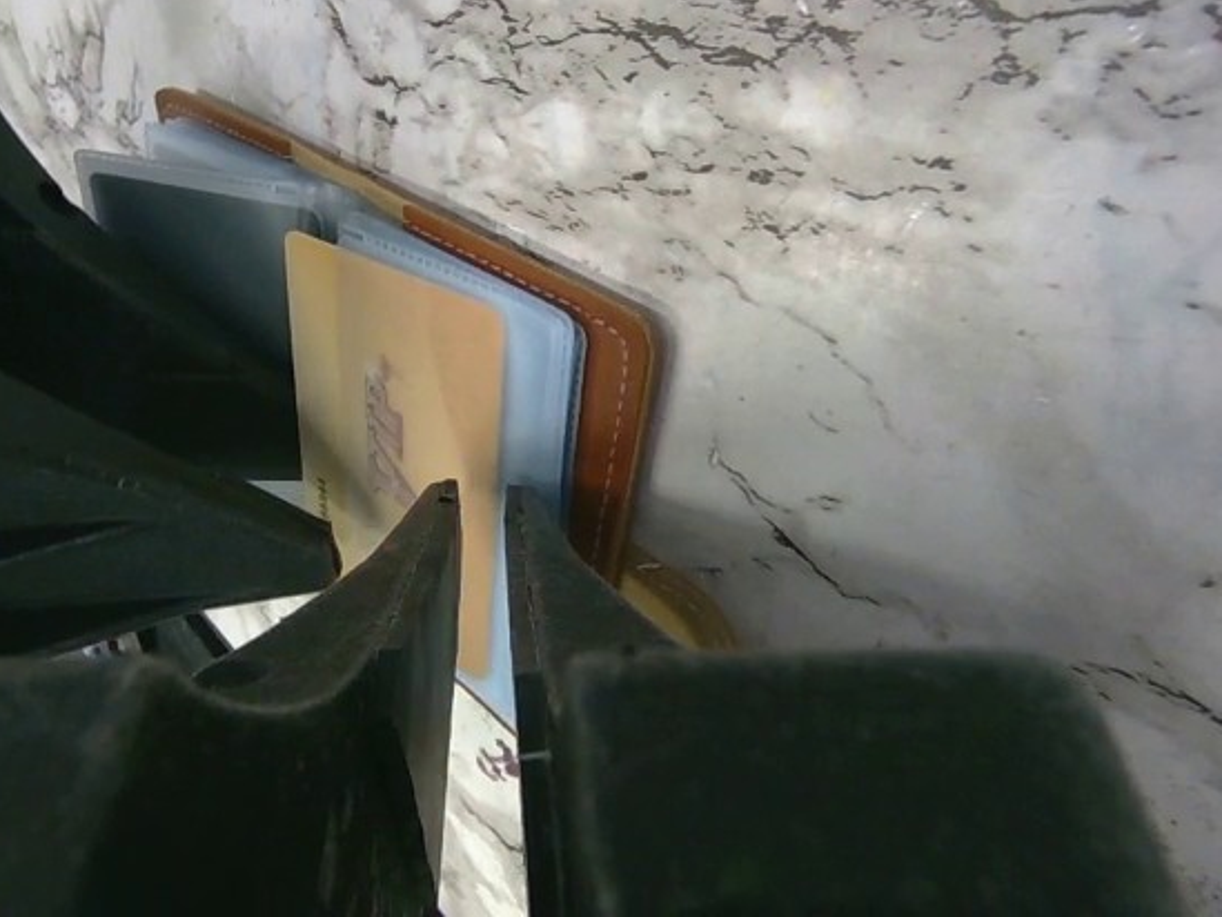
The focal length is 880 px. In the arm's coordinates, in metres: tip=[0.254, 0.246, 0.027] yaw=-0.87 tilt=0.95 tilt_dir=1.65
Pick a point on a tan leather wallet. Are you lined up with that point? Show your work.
Tan leather wallet: pixel (622, 348)
Going straight down, the gripper lands at: (506, 493)
Offset right in the image ≈ 0.022 m
Offset up in the image ≈ 0.031 m
Image right, in the arm's axes = (cos(yaw), sin(yaw)) = (cos(-0.87), sin(-0.87)) = (0.645, -0.764)
Image up, in the arm's axes = (-sin(yaw), cos(yaw)) = (0.764, 0.645)
Move = offset right × image right + offset up × image up = 0.022 × (0.645, -0.764) + 0.031 × (0.764, 0.645) = (0.038, 0.003) m
Target = tip + move = (0.254, 0.246) + (0.038, 0.003) = (0.292, 0.249) m
Distance to move = √(0.038² + 0.003²) = 0.038 m
Lined up (within 0.02 m)? 0.038 ≥ 0.02, so no
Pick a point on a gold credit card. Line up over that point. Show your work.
Gold credit card: pixel (399, 359)
Going straight down, the gripper lands at: (506, 493)
Offset right in the image ≈ -0.024 m
Offset up in the image ≈ 0.019 m
Image right, in the arm's axes = (cos(yaw), sin(yaw)) = (cos(-0.87), sin(-0.87)) = (0.645, -0.764)
Image up, in the arm's axes = (-sin(yaw), cos(yaw)) = (0.764, 0.645)
Move = offset right × image right + offset up × image up = -0.024 × (0.645, -0.764) + 0.019 × (0.764, 0.645) = (-0.001, 0.031) m
Target = tip + move = (0.254, 0.246) + (-0.001, 0.031) = (0.253, 0.277) m
Distance to move = √((-0.001)² + 0.031²) = 0.031 m
Lined up already (within 0.02 m)? 0.031 ≥ 0.02, so no
